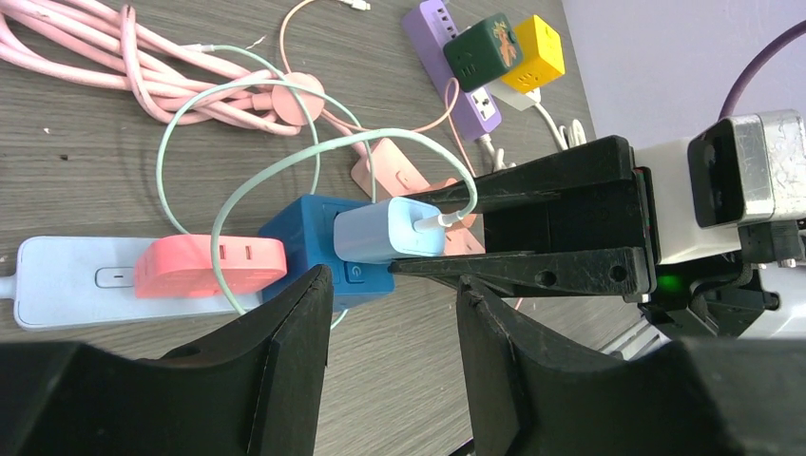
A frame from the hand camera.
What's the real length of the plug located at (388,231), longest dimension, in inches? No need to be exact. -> 3 in or so.
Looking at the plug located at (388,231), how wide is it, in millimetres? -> 29 mm, roughly.
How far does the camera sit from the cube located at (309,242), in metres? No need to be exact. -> Depth: 0.22 m.
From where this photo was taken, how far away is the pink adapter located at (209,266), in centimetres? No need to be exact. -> 19 cm, roughly.
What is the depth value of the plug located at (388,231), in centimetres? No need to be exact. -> About 20 cm.
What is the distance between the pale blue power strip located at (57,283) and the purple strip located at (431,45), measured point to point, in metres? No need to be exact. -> Around 0.39 m.
